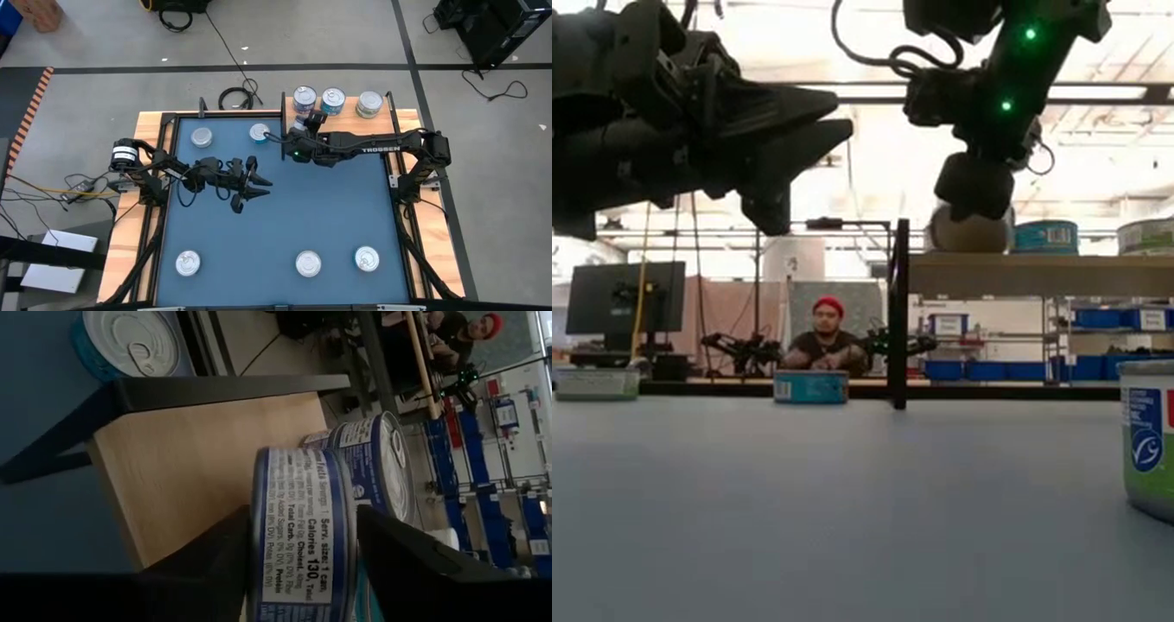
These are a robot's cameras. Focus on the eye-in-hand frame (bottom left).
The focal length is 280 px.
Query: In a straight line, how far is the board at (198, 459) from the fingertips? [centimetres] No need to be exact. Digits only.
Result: 6
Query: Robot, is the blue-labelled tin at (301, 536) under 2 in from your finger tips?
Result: Yes.
